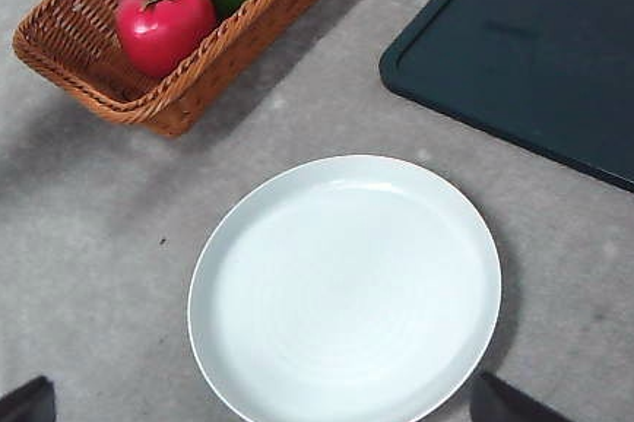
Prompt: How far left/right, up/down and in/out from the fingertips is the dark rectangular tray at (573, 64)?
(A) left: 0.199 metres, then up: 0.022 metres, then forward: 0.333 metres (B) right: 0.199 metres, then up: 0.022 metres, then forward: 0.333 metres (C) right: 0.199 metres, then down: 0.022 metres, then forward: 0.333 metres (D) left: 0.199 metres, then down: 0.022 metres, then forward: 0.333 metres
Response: B

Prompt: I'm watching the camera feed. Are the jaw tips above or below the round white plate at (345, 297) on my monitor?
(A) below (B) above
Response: A

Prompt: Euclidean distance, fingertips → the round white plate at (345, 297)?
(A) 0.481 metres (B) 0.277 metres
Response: B

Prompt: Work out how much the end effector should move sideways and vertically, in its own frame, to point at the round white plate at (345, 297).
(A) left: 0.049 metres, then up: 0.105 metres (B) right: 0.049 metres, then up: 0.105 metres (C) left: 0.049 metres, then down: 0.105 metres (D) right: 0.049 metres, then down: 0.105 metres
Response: D

